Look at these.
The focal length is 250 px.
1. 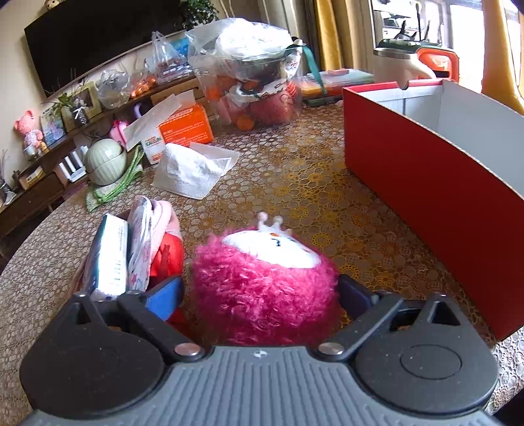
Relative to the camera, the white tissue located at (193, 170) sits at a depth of 352mm.
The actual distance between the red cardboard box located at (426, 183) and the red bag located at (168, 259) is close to 210mm.
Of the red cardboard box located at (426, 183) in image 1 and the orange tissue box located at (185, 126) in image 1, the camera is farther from the orange tissue box.
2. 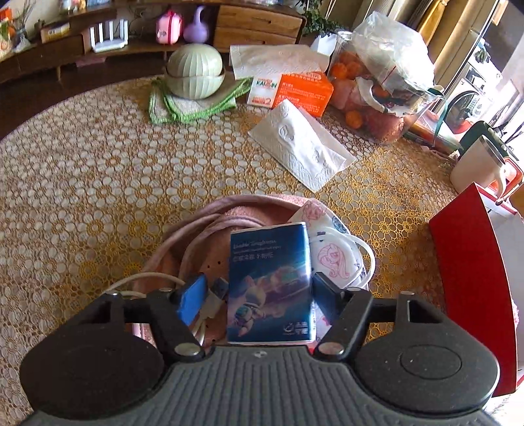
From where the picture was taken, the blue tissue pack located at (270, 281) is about 134mm away.
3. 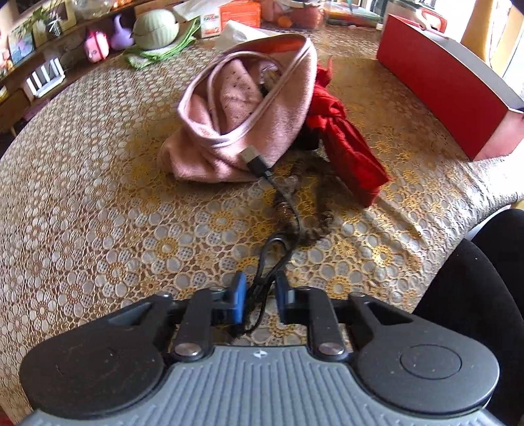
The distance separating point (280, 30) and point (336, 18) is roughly 201mm.
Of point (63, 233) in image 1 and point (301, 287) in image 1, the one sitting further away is point (63, 233) in image 1.
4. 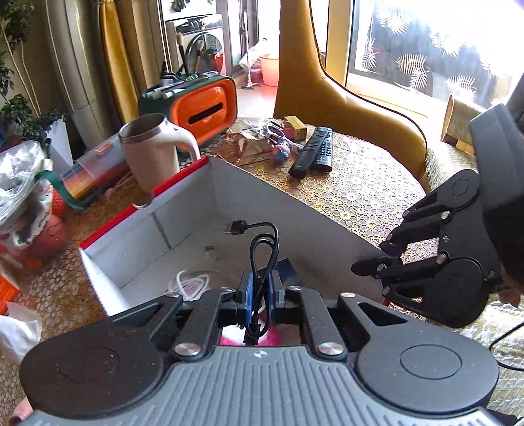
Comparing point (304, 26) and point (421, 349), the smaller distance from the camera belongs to point (421, 349).
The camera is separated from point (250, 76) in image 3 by 225mm.
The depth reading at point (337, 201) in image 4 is 407mm.
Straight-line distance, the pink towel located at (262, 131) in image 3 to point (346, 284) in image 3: 144mm.
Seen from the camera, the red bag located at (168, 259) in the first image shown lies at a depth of 169mm.
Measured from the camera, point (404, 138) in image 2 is 450mm away.
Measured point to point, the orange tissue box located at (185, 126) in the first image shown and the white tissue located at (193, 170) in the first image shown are 111mm apart.
